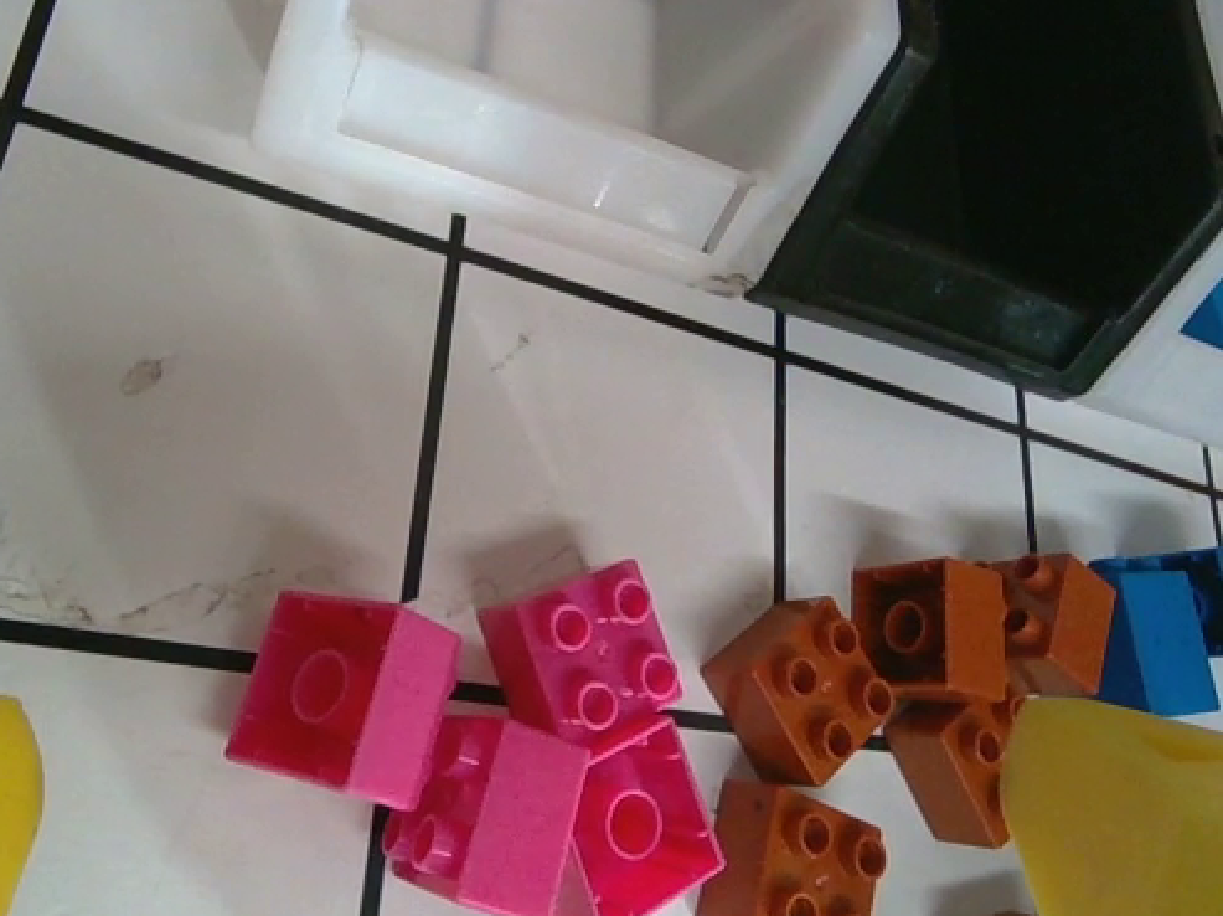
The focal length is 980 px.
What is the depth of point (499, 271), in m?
0.241
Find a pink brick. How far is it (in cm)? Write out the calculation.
Position in the image: (351, 681)
Endpoints: (319, 784), (375, 601)
Apparent size = sqrt((375 - 319)^2 + (784 - 601)^2) = 191 px
Real size: about 3.1 cm
Depth = focal length * real size / apparent size = 980 * 3.1 / 191 = 15.9 cm
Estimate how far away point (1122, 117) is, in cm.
27.9
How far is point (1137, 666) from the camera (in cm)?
25.8
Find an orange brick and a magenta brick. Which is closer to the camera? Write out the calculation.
Orange brick: at (797, 691), depth: about 22.1 cm
Magenta brick: at (584, 661), depth: about 20.0 cm
Compare the depths: 20.0 < 22.1
Closer to the camera: magenta brick
